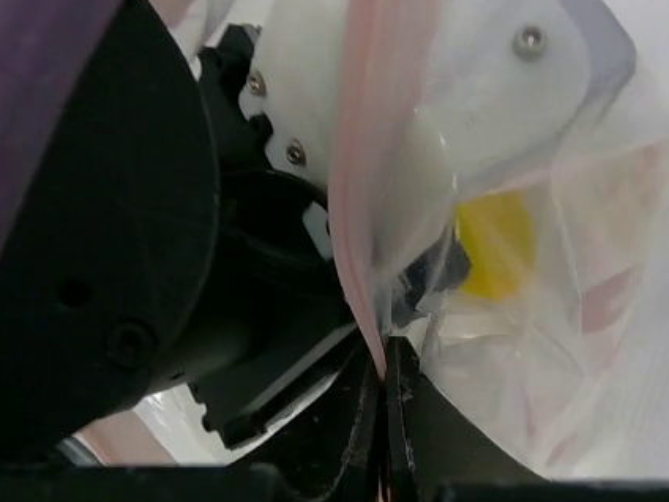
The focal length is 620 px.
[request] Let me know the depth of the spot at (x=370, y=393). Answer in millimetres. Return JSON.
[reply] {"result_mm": 106}
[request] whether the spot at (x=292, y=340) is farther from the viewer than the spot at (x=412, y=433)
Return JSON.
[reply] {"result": true}
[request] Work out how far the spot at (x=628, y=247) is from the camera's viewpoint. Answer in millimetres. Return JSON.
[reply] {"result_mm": 284}
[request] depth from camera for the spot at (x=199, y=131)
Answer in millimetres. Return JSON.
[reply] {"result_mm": 94}
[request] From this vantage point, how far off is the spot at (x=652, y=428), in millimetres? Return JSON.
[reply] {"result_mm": 271}
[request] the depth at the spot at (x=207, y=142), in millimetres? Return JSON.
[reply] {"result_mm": 95}
